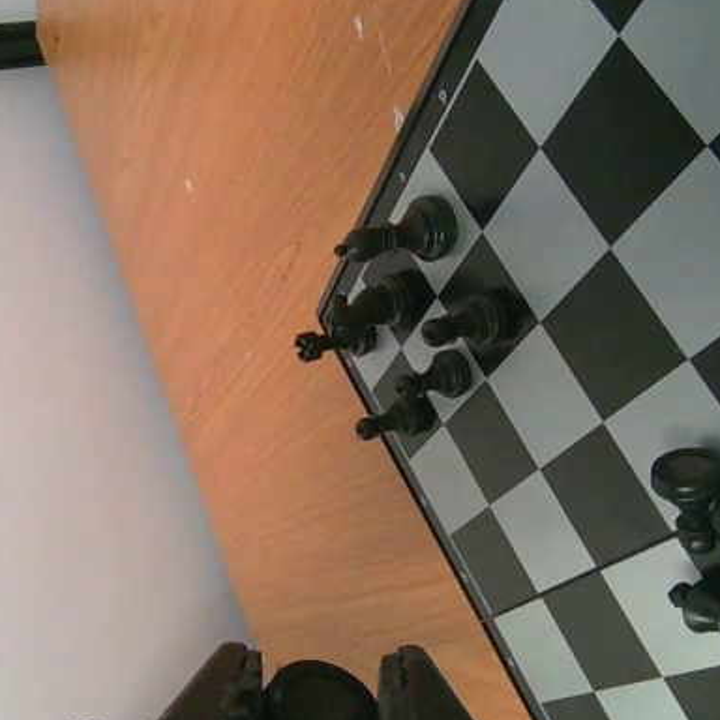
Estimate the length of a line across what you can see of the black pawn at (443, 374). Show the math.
Actual size ≈ 2.3 cm
Opposite edges: (399, 376), (470, 373)
Apparent size = sqrt((470 - 399)^2 + (376 - 373)^2) = 71 px
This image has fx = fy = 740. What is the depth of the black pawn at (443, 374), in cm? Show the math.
Depth = focal length * actual size / apparent size = 740 * 2.3 / 71 = 24.0 cm
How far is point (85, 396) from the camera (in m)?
0.67
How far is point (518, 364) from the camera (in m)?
0.21
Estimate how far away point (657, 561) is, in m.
0.19
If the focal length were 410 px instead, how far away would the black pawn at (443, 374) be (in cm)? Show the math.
Depth = focal length * actual size / apparent size = 410 * 2.3 / 71 = 13.3 cm
